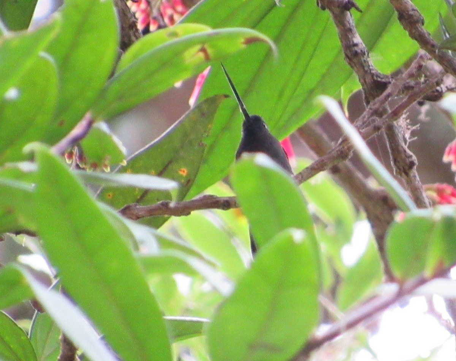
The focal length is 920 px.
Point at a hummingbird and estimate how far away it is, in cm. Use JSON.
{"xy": [257, 141], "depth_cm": 48.6}
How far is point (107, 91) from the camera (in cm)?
39.0
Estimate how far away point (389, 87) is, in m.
0.508
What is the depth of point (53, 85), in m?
0.373
